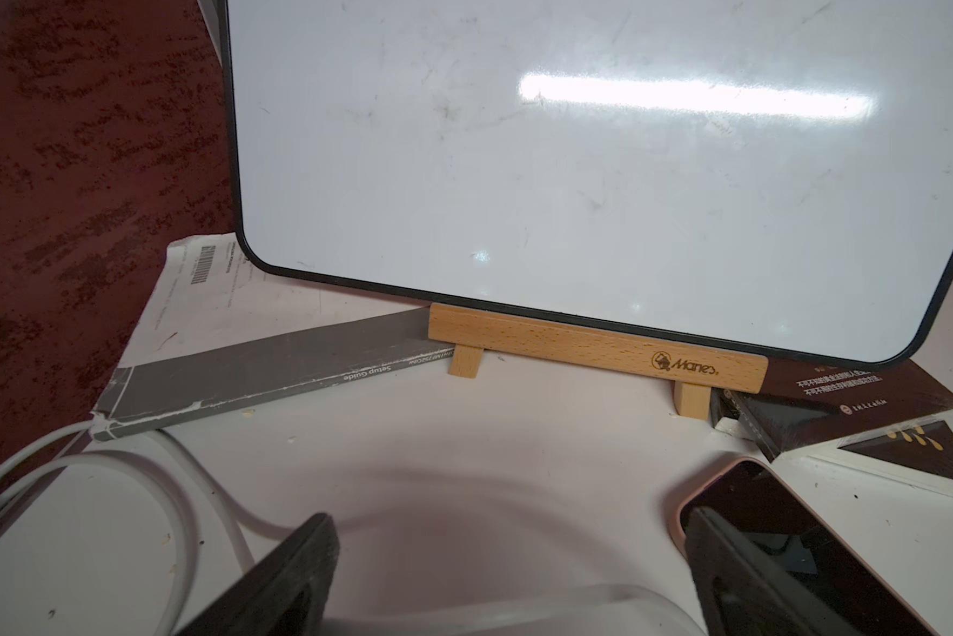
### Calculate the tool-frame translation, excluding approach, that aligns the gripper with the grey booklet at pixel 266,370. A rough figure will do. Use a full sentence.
To center the grey booklet at pixel 266,370 on the tool axis, the gripper moves 16 cm to the left and 4 cm down.

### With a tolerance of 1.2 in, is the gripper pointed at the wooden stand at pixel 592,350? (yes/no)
No

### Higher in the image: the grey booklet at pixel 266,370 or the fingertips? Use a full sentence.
The grey booklet at pixel 266,370 is higher in the image.

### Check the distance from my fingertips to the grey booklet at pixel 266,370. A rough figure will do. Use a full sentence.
The grey booklet at pixel 266,370 lies roughly 21 cm from the fingertips.

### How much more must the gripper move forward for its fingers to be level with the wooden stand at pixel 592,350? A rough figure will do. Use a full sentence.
Projected onto the approach axis, the distance from the fingertips to the wooden stand at pixel 592,350 comes to 12 cm.

